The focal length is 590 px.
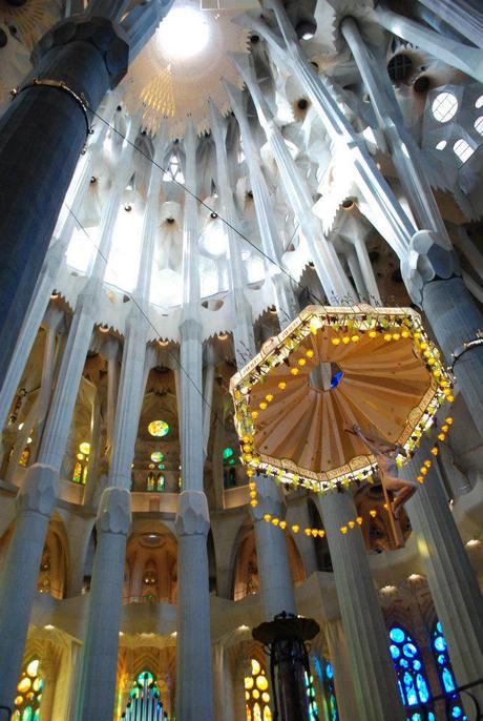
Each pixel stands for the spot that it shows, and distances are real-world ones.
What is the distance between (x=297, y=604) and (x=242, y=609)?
5.24 feet

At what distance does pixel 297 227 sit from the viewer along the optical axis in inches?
663

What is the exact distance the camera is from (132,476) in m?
20.3

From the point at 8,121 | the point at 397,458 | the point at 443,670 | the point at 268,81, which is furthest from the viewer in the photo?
the point at 268,81

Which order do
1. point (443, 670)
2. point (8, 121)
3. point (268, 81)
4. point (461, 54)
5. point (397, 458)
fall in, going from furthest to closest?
point (268, 81)
point (443, 670)
point (461, 54)
point (397, 458)
point (8, 121)

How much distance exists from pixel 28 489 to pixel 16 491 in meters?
4.54

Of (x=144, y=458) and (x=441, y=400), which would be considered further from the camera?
(x=144, y=458)

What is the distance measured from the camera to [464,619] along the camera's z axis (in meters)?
9.10

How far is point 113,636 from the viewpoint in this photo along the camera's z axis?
11531 millimetres

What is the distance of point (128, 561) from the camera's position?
1945 centimetres

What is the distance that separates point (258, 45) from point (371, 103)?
6493mm

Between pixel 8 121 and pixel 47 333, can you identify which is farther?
pixel 47 333

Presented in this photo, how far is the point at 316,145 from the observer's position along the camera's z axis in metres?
16.6

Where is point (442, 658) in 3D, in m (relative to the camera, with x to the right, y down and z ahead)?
(5.34, 7.91, 15.60)

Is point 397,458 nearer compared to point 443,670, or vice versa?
point 397,458

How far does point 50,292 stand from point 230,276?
5757mm

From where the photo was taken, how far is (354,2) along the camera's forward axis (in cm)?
1495

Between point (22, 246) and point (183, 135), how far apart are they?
59.7ft

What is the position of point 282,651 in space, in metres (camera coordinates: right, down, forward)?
(0.49, 3.46, 7.00)

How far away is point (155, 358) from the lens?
1847 centimetres

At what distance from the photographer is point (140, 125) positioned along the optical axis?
20516mm

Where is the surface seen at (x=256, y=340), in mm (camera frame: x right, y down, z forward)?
(483, -649, 18625)

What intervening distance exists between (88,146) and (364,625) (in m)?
15.1
